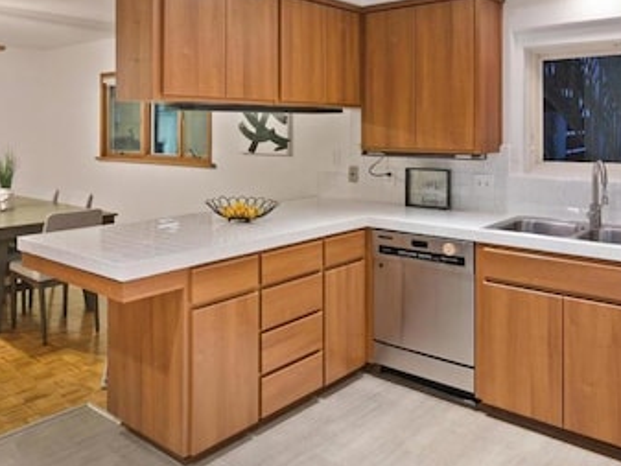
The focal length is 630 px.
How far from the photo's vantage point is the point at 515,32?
352 centimetres

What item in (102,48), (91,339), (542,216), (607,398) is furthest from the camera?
(102,48)

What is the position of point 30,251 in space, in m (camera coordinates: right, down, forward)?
(-1.16, 0.07, 2.58)

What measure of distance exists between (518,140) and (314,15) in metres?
1.35

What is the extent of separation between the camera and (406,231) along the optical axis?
129 inches

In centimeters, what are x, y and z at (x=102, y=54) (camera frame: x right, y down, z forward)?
(-217, -186, 645)

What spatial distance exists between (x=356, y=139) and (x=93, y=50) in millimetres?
3787

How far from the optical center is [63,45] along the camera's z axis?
6.77 meters

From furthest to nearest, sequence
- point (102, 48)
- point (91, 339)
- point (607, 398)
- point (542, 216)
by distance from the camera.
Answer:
point (102, 48) → point (91, 339) → point (542, 216) → point (607, 398)

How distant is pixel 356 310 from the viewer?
3.45 meters

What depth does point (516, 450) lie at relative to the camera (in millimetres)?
2783

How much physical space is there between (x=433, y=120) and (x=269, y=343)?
1.54 meters

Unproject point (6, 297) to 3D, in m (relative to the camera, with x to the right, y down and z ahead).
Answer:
(-2.35, 0.49, 4.82)

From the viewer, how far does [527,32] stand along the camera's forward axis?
138 inches

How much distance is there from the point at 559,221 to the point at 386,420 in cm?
138

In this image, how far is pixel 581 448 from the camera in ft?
9.20

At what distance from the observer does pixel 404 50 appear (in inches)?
143

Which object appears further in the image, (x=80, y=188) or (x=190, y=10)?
(x=80, y=188)

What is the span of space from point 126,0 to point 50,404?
201 cm

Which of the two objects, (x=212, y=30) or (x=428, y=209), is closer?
(x=212, y=30)

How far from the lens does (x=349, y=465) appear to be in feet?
8.64

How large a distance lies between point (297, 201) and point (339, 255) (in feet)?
2.96

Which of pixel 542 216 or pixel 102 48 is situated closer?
pixel 542 216
